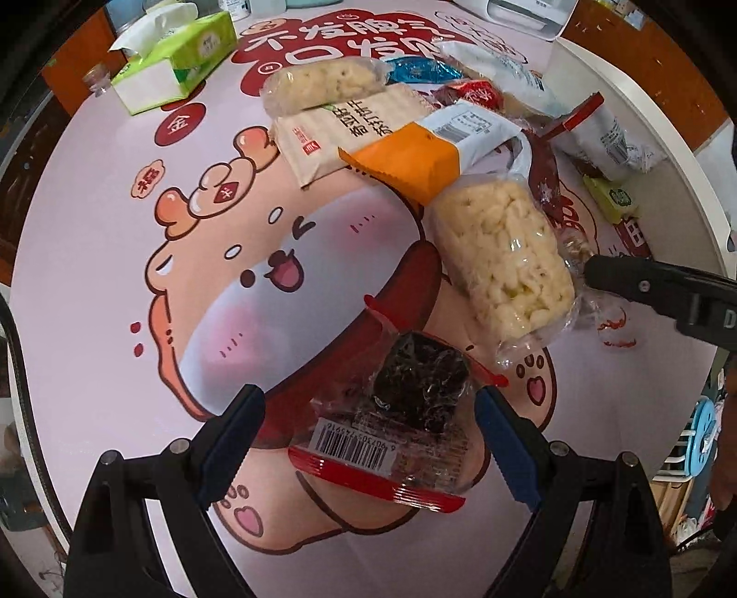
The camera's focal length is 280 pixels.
lens-to-surface at 290,173 distance (mm): 158
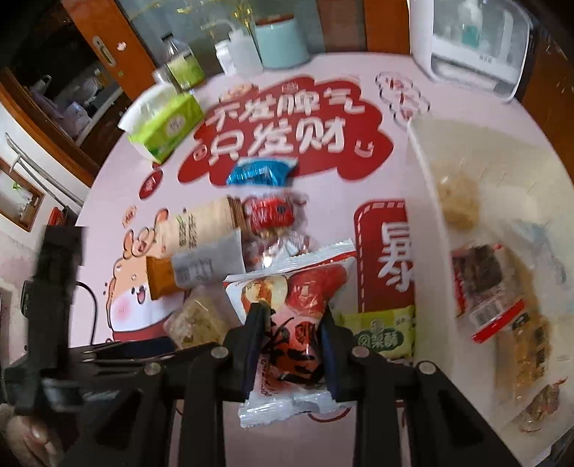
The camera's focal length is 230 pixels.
lens-to-surface at 302,80 distance (mm): 384
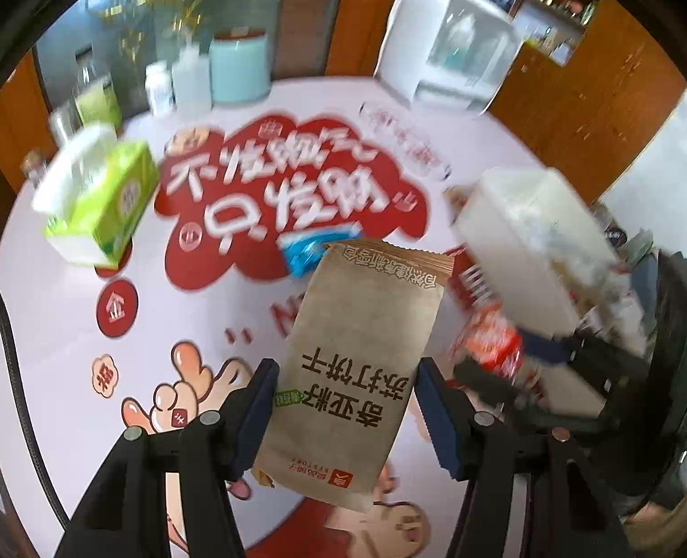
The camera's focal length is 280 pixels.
lens-to-surface at 449,321 distance (mm): 265
